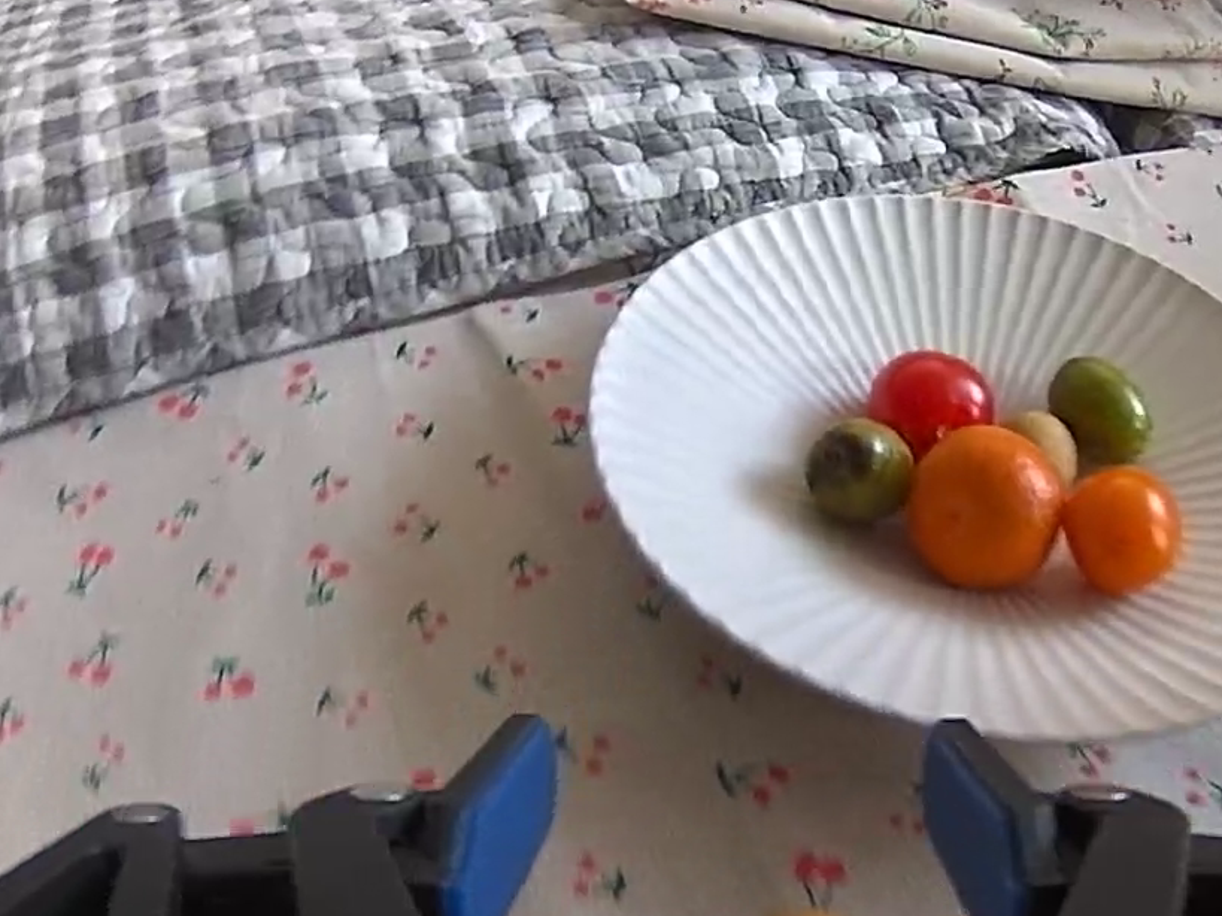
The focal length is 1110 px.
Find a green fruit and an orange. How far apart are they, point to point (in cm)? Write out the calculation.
Green fruit: pixel (858, 469), depth ≈ 29.0 cm
Orange: pixel (982, 509), depth ≈ 27.8 cm
Gap across the image ≈ 3.2 cm
Depth gap = 29.0 − 27.8 = 1.2 cm
Distance = √(gap across the image² + depth gap²) = √(3.2² + 1.2²) = 3.4 cm
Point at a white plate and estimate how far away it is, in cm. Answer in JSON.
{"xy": [767, 328], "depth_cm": 34.0}
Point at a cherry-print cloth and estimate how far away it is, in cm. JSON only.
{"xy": [270, 584], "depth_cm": 29.0}
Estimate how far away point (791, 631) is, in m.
0.248
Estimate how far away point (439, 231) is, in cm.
37.0
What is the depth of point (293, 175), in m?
0.356
